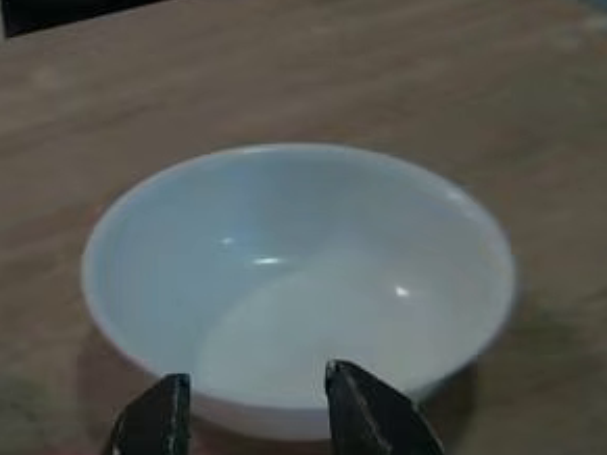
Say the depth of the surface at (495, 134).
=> Roughly 490 mm from the viewpoint.
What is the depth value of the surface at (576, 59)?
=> It's 566 mm away.
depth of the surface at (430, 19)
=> 616 mm from the camera.
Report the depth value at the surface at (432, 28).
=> 606 mm.
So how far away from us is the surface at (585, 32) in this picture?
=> Around 601 mm.
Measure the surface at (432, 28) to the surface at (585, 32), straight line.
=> ~98 mm
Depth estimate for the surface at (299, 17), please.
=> The depth is 622 mm.
